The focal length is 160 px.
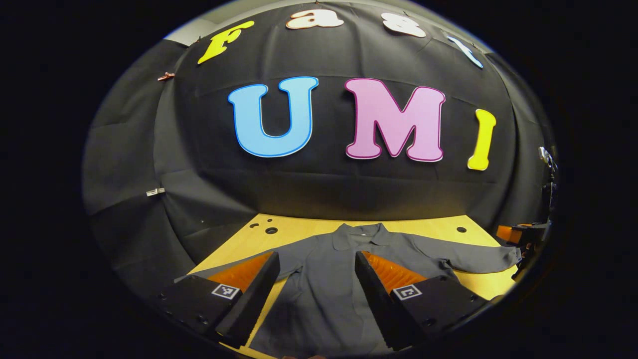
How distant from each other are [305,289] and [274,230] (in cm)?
33.6

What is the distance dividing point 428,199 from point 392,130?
359mm

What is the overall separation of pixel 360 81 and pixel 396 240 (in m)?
0.624

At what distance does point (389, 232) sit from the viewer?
0.541 metres

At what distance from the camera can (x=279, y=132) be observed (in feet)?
1.660

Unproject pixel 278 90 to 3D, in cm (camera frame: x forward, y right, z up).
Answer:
(44.2, -13.4, 35.6)

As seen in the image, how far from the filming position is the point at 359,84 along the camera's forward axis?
397 millimetres

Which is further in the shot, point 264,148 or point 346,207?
point 346,207

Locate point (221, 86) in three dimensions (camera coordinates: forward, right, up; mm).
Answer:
(444, -397, 450)

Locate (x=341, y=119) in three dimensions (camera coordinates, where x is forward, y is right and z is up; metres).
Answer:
(0.464, 0.072, 0.230)

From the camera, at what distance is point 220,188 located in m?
0.664

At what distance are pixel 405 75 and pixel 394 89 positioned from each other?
0.086m

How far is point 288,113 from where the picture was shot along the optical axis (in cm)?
47.5

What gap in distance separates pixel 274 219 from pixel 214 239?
1.273 feet

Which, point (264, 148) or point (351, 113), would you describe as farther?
point (264, 148)

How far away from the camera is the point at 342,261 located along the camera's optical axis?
16.87 inches

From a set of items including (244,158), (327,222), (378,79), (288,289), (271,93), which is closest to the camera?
(288,289)

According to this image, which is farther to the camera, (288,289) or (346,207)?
(346,207)

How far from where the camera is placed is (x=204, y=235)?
0.643 m

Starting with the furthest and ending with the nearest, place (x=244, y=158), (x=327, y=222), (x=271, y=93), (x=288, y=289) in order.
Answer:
1. (x=327, y=222)
2. (x=244, y=158)
3. (x=271, y=93)
4. (x=288, y=289)

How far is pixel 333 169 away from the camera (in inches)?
21.56

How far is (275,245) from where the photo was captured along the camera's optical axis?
0.514 metres

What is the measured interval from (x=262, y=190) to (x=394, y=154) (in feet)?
1.748
